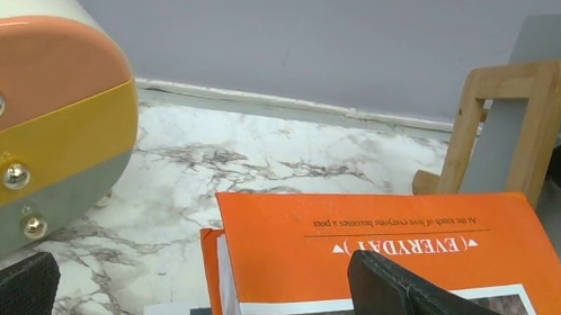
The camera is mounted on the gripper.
How much do the fingers need to go left or right to get in line with the orange book located at (x=469, y=240)? In metres, please. Round it. Tell me briefly. -> 0.13 meters right, roughly.
how much further forward from the jaw tips to the orange book located at (x=469, y=240)
In metres, please. Round it. Tell me briefly. -> Around 0.06 meters forward.
